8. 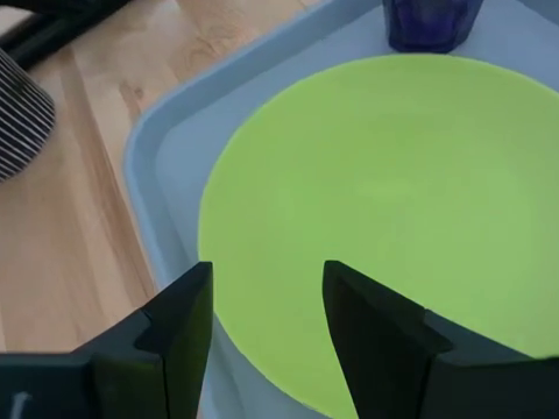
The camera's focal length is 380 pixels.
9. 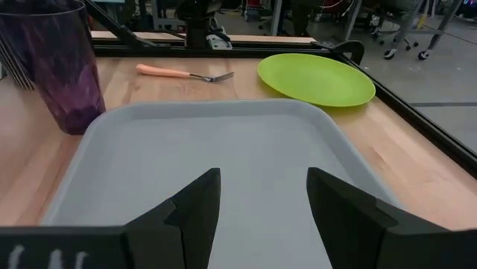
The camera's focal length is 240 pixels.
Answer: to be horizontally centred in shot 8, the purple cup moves left.
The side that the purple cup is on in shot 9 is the left.
